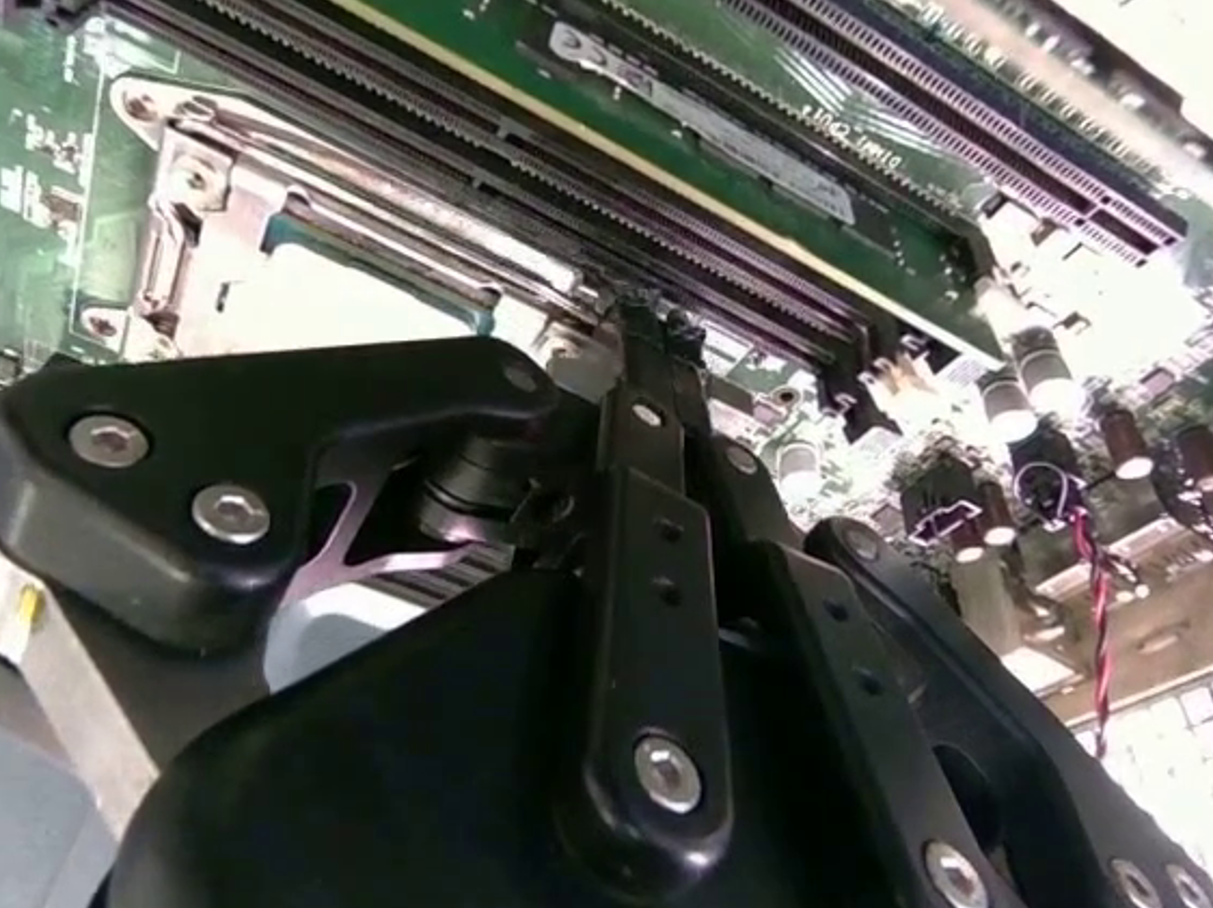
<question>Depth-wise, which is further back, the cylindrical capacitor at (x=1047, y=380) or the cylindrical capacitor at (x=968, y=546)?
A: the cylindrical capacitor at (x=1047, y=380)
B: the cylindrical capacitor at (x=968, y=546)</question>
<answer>B</answer>
